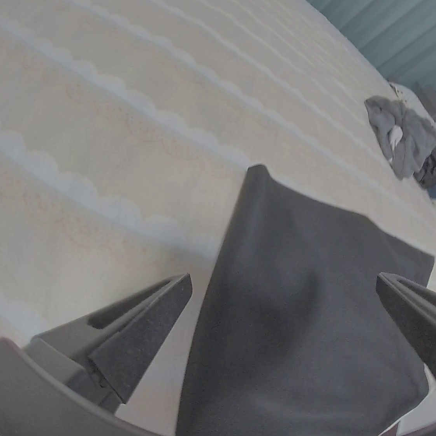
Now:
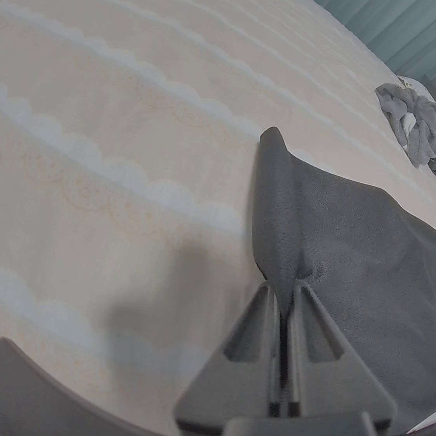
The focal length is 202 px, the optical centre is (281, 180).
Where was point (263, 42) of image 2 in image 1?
[254, 58]
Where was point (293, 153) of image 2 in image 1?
[277, 179]
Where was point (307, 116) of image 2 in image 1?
[293, 138]
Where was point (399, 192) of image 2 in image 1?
[380, 208]
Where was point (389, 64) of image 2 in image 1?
[382, 70]
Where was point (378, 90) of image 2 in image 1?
[367, 102]
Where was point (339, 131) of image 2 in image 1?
[324, 151]
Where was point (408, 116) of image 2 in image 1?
[395, 130]
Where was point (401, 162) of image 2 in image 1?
[385, 177]
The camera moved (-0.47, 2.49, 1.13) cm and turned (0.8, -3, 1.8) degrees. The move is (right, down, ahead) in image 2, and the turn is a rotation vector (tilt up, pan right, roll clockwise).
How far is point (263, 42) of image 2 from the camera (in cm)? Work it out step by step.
Match in image 1: (254, 58)
Lens distortion: too large to triangulate
Estimated depth ≈ 23.5 cm
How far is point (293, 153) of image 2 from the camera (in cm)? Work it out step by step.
Match in image 1: (277, 179)
Lens distortion: small
Without the rotation = (277, 179) rotated by (-0.8, 3, -1.8) degrees = (288, 182)
Disparity in y = 182 - 153 = 29 px
Pixels from centre = 182 - 180 = 2 px
Depth = (focal length · move down - pixels from centre · move ahead) / disparity = (202 · 2.49 - 2 · 1.13) / 29 = (502.98 - 2.26) / 29 = 500.72 / 29 = 17.3 cm
